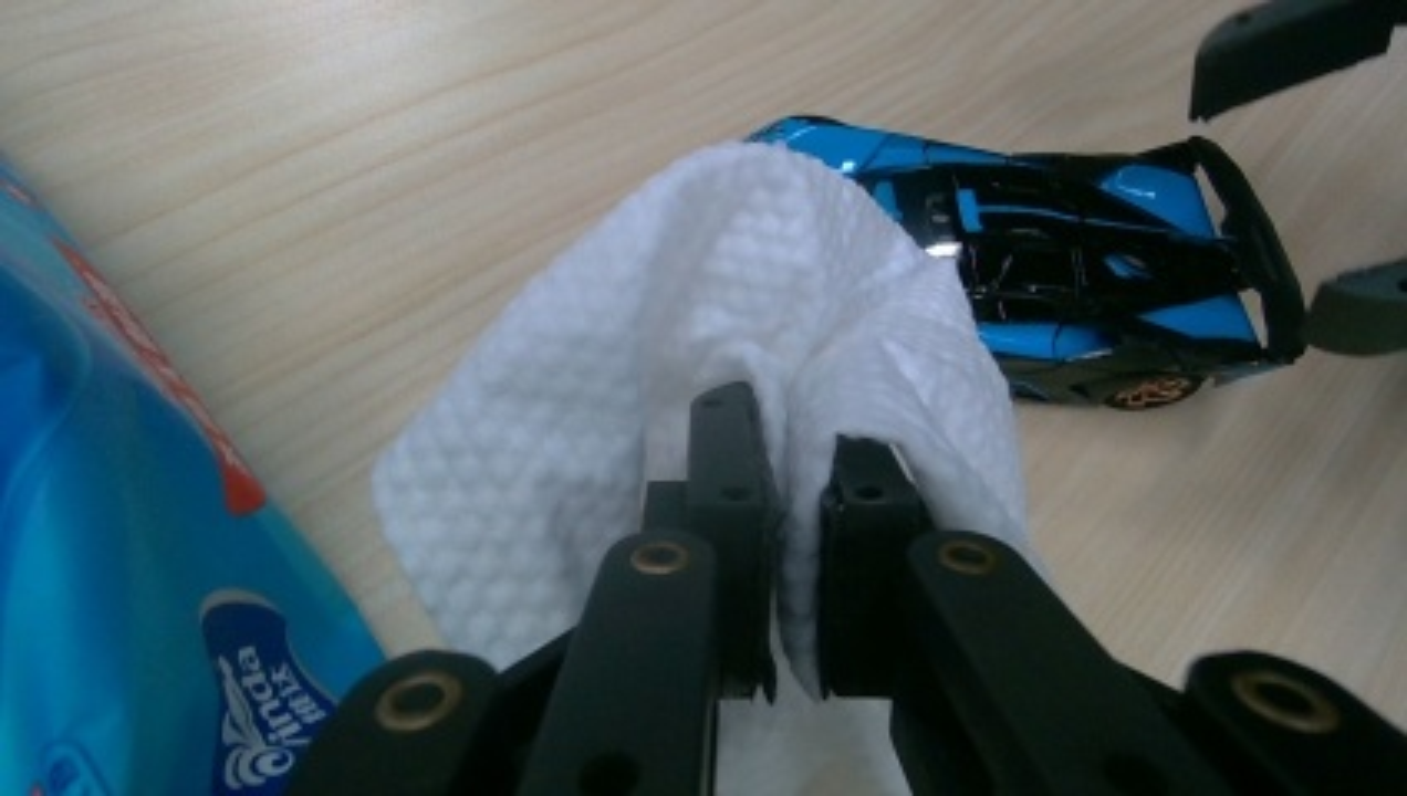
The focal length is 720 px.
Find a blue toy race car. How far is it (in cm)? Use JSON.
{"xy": [1060, 250], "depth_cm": 16.4}
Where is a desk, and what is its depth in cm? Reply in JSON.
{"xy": [330, 150], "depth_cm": 17.4}
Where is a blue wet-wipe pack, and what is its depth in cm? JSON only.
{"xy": [117, 562], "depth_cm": 8.2}
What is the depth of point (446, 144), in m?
0.181
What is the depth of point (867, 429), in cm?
8.9
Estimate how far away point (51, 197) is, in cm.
15.6
